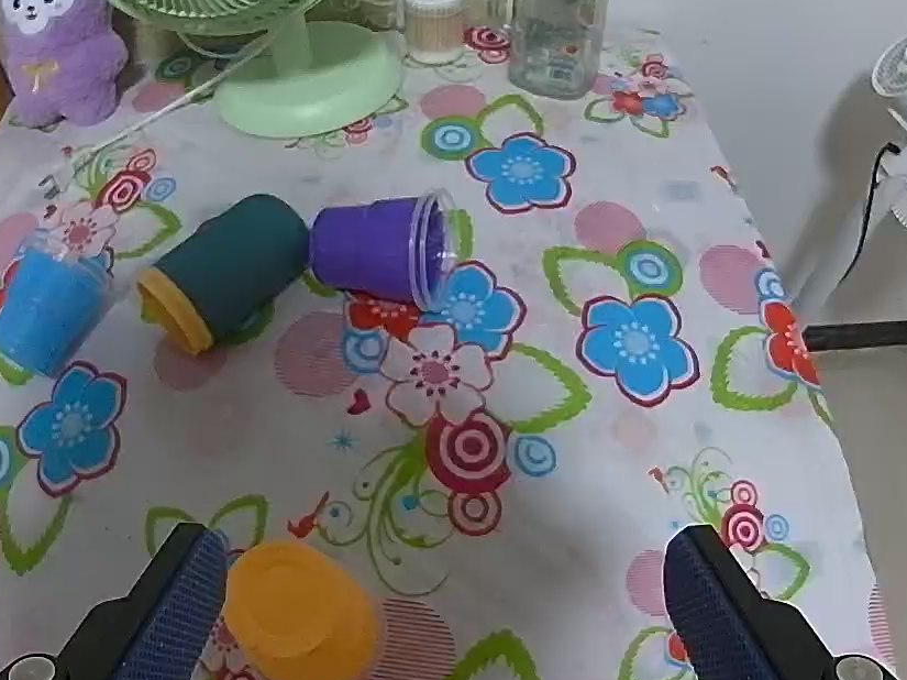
For the purple cup at (384, 250), the width is 6.0 cm.
Measured along its longest side, the purple cup at (384, 250) is about 9.4 cm.
The purple plush toy at (66, 56) sits 52.8 cm from the camera.
From the lens, the purple cup at (384, 250) is about 40.8 cm away.
